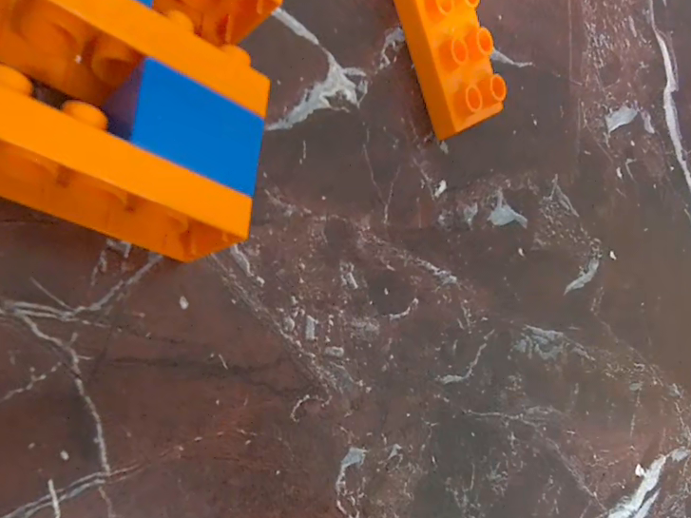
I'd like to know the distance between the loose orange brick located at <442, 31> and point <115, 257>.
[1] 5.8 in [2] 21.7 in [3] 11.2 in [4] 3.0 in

1

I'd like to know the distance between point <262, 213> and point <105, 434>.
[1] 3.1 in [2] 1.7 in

1

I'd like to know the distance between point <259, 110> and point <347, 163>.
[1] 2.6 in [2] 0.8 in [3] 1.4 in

1

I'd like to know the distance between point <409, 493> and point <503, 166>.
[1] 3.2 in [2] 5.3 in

2

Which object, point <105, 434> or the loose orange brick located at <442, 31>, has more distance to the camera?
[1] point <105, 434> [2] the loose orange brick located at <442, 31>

2

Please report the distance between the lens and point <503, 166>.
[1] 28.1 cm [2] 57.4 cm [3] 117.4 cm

1

